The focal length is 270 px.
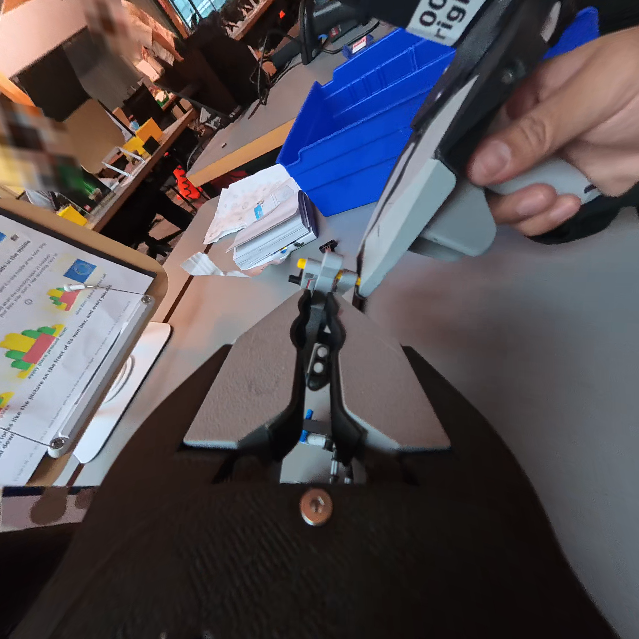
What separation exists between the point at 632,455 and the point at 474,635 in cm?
17.7

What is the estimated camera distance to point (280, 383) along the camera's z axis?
3.15 inches

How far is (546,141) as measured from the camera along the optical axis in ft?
0.379

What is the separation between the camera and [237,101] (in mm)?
719

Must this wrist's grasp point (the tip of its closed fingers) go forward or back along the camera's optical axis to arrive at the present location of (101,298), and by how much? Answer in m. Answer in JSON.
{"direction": "forward", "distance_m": 0.215}

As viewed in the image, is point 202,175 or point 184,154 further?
point 184,154

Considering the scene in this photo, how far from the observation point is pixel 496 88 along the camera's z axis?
0.102m

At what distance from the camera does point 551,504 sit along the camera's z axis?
145mm

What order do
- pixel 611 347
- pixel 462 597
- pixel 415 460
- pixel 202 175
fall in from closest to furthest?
pixel 462 597 < pixel 415 460 < pixel 611 347 < pixel 202 175

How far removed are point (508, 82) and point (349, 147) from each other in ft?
0.707

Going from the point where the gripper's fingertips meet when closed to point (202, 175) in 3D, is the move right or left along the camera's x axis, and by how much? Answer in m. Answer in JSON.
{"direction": "left", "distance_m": 0.292}

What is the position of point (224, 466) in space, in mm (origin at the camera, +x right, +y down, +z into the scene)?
(-21, 33, 60)

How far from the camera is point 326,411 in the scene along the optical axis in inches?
9.44

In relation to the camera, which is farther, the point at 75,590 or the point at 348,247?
the point at 348,247

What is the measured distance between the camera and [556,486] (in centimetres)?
14.7

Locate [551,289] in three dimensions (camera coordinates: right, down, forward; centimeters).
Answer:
(17.2, -2.2, 19.9)

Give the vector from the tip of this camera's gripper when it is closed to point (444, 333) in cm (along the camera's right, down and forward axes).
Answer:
(10.4, 2.7, 7.0)

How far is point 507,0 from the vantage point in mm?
114

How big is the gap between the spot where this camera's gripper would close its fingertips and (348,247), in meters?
0.204

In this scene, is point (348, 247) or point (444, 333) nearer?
point (444, 333)

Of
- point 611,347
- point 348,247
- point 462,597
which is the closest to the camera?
point 462,597

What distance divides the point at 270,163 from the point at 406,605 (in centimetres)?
71.7

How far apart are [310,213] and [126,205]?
1745mm

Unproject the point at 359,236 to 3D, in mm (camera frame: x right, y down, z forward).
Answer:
(51, -106, 339)

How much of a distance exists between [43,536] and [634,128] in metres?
0.414

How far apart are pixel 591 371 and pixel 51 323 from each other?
0.530 m

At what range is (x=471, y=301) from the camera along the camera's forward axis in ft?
0.735
